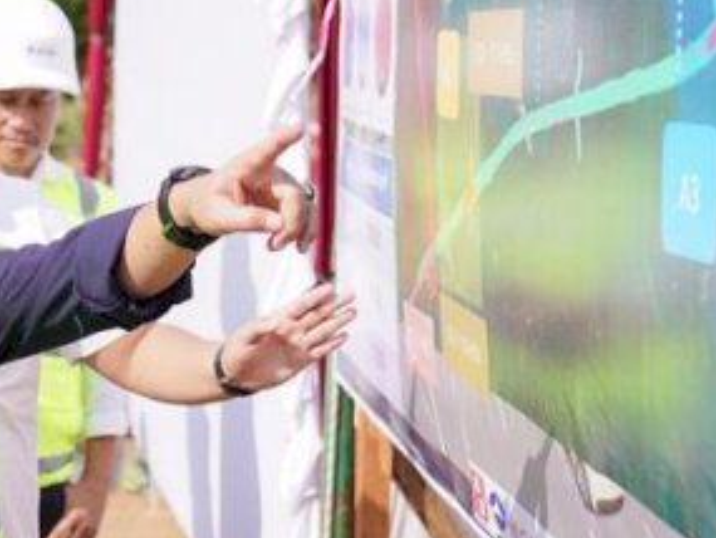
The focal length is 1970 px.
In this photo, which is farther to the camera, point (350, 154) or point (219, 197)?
point (350, 154)

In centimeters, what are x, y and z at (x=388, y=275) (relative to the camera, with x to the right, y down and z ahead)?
(4, 1, 296)

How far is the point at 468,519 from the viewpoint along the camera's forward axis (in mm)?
2648

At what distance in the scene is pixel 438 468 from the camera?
2799 millimetres

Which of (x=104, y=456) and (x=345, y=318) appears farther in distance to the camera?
(x=104, y=456)

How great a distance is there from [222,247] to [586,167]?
2.96 m

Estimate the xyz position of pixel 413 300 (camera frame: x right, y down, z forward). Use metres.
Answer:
(0.08, 0.04, 2.81)

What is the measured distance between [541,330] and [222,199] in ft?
1.24

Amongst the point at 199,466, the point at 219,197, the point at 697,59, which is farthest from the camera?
the point at 199,466

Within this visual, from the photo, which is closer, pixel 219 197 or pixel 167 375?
pixel 219 197

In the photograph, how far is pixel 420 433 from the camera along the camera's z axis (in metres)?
2.86

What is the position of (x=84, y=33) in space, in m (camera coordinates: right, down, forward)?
(-2.89, -2.49, 20.62)

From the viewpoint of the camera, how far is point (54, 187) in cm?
440

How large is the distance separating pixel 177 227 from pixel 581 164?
485mm

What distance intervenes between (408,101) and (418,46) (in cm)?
11

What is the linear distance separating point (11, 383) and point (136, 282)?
3.51 feet

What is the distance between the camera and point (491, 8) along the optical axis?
2335mm

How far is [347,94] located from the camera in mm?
3334

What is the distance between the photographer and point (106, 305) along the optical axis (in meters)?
2.27

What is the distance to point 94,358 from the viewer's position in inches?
110

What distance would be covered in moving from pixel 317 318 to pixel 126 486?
18.8ft

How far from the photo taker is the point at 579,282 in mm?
2035

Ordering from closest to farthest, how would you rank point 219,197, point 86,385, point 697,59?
1. point 697,59
2. point 219,197
3. point 86,385
